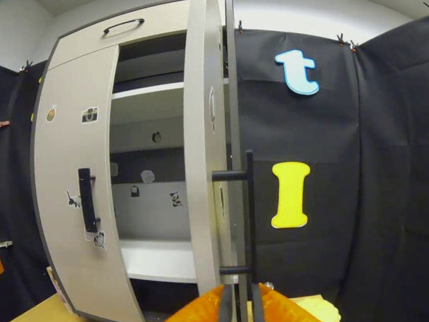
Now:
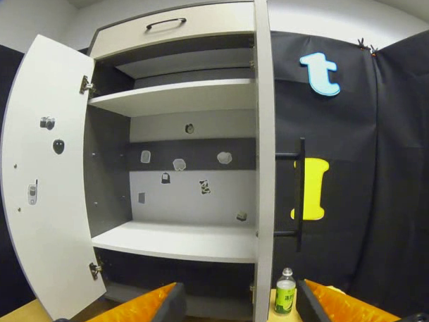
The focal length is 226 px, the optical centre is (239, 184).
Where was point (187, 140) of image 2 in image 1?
[154, 150]
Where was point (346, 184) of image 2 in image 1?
[330, 187]
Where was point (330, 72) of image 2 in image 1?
[307, 69]
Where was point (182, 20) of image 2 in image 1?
[139, 20]
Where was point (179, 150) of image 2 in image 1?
[146, 161]
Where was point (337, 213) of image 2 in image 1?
[322, 218]
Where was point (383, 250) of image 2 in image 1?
[372, 255]
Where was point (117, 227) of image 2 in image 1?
hidden
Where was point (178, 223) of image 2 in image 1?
[151, 237]
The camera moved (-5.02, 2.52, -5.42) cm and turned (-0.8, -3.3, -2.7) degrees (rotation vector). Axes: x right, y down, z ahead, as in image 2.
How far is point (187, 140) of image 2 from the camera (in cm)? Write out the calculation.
Same point in image 1: (154, 150)
Lens distortion: too large to triangulate
Depth by eye ≈ 76.0 cm
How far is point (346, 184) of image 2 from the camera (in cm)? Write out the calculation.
Same point in image 1: (330, 187)
Lens distortion: too large to triangulate
Depth by eye ≈ 98.1 cm
